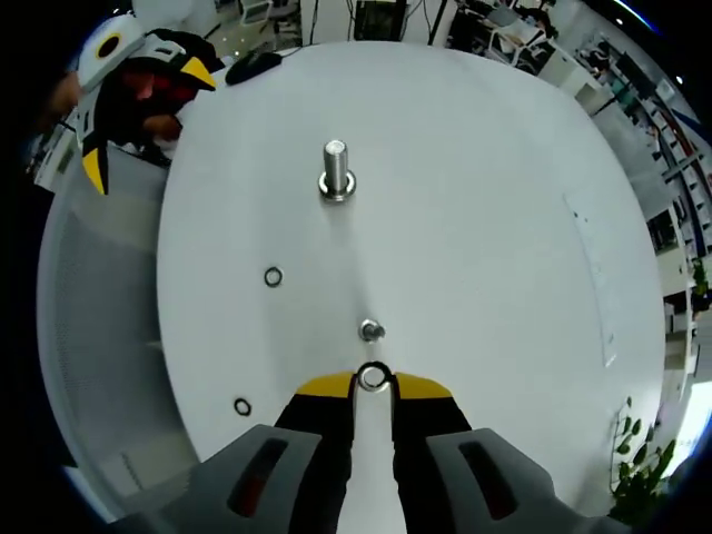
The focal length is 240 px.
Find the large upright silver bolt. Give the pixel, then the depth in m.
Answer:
[336,171], 0.179 m

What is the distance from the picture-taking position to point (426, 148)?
0.251 meters

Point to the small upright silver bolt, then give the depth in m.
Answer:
(373, 329), 0.197 m

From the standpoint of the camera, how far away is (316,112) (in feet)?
0.836

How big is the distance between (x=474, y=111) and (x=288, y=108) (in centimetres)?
28.4

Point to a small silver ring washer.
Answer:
(373, 379)

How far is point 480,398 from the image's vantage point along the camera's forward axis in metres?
0.189

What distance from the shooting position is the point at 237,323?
0.191 metres

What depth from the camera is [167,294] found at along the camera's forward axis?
0.189m

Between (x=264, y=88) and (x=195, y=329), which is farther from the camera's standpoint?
(x=264, y=88)

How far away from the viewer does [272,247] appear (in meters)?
0.210

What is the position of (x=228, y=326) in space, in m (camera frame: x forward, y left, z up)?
(0.189, 0.126, -0.050)

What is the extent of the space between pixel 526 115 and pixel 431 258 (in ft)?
1.347

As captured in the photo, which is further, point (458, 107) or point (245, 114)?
point (458, 107)

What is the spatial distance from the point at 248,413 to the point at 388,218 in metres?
0.231

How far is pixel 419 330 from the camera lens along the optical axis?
20.2 cm

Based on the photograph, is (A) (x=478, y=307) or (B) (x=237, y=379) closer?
(B) (x=237, y=379)

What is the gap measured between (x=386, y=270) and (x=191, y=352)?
0.210 metres

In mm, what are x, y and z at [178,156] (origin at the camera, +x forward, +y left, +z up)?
(230, 267, 167)

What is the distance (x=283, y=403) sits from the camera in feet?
0.584
